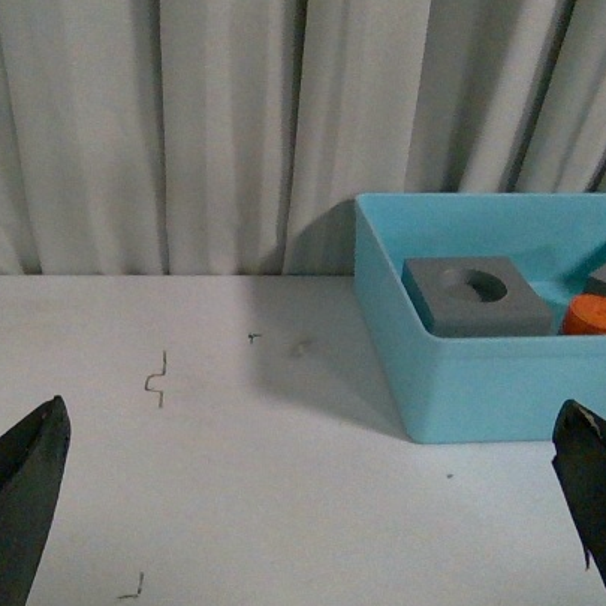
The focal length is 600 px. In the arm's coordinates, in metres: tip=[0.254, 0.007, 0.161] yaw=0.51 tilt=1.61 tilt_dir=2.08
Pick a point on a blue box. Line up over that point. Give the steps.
Blue box: at (473, 388)
Spot straight below the gripper: below the image
Error right in the image ≈ 0.153 m
Error up in the image ≈ 0.245 m
Image right, in the arm's axes = (cos(yaw), sin(yaw)) = (cos(0.51), sin(0.51)) = (0.873, 0.488)
Image up, in the arm's axes = (-sin(yaw), cos(yaw)) = (-0.488, 0.873)
Move = error right * image right + error up * image up = 0.153 * (0.873, 0.488) + 0.245 * (-0.488, 0.873) = (0.014, 0.289) m
Goal = tip + move = (0.254, 0.007) + (0.014, 0.289) = (0.268, 0.296) m
Distance to move = sqrt(0.014^2 + 0.289^2) = 0.289 m
Lined up already (within 0.02 m)? 0.289 >= 0.02, so no
